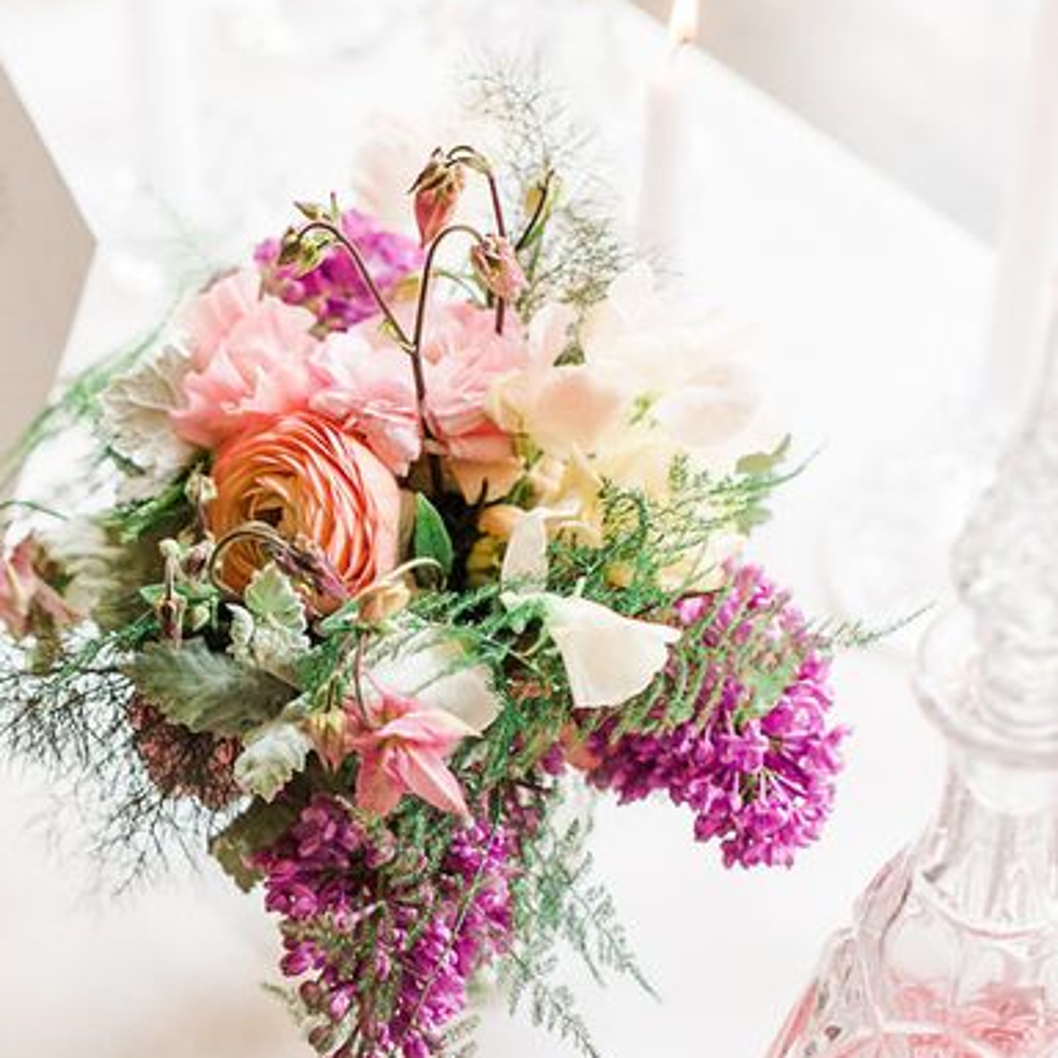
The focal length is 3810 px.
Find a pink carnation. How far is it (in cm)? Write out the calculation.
Position in the image: (450, 381)
Edges: (320, 409), (563, 345)
Size in pixels = sqrt((563 - 320)^2 + (409 - 345)^2) = 251 px
Real size: about 5.8 cm
Depth = focal length * real size / size in pixels = 3810 * 5.8 / 251 = 88.0 cm
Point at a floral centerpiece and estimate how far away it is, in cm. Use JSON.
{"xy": [406, 654], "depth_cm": 85.2}
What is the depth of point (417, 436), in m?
0.877
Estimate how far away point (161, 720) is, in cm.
88.4
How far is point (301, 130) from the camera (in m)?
1.302
